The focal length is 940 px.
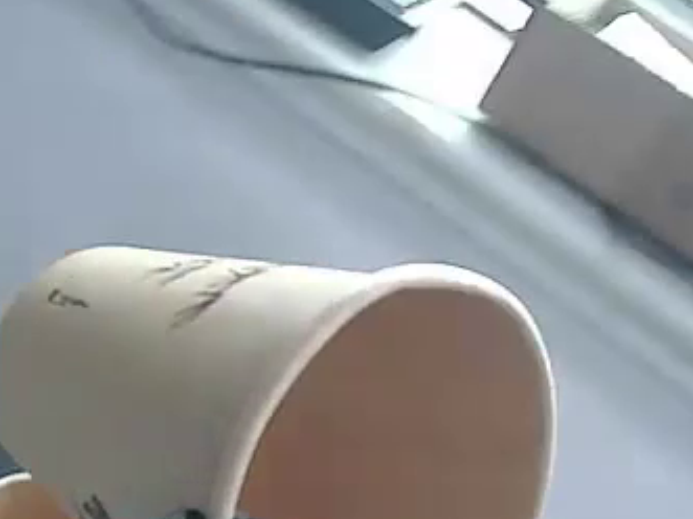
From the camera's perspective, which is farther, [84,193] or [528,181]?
[84,193]

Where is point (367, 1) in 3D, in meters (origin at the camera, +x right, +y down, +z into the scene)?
(0.008, -0.102, 0.387)

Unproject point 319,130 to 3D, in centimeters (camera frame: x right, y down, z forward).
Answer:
(-1.2, -5.5, 41.1)

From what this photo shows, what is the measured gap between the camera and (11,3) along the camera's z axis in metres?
0.461

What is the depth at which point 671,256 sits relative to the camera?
372 millimetres

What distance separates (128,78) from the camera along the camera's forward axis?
44.8 centimetres

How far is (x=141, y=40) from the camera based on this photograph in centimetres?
43.8

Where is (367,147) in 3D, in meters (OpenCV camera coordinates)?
(0.008, -0.046, 0.396)

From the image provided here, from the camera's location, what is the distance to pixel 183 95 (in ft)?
1.439

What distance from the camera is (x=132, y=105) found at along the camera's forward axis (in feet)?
1.484

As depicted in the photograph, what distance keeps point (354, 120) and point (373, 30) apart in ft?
0.119

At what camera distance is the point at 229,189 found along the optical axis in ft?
1.462

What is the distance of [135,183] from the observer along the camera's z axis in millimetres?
466

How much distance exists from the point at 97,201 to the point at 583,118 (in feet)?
0.794

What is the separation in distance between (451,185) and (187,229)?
14.4cm

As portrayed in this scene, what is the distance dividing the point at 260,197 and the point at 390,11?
0.341ft

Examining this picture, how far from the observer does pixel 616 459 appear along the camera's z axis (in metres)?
0.407

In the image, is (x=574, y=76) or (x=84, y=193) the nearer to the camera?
(x=574, y=76)

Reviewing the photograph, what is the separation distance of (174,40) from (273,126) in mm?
56

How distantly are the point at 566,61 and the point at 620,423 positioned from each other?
150 mm
